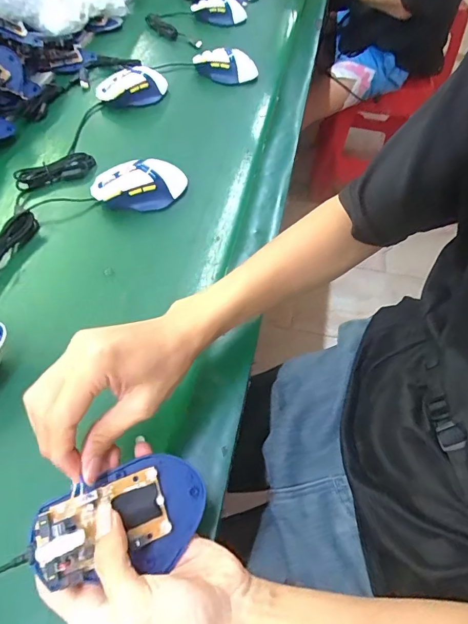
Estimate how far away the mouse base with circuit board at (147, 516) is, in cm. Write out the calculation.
Edges: (30, 535), (205, 507)
Physical span ≈ 12.3 cm
Span in the image = sqrt((205 - 30)^2 + (535 - 507)^2) = 177 px
Focal length ≈ 410 px
Distance = focal length * physical span / span in the image = 410 * 12.3 / 177 = 28.5 cm
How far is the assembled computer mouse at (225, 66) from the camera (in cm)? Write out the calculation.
Edges: (194, 66), (256, 66)
Physical span ≈ 11.5 cm
Span in the image = 256 - 194 = 62 px
Distance = focal length * physical span / span in the image = 410 * 11.5 / 62 = 76.0 cm
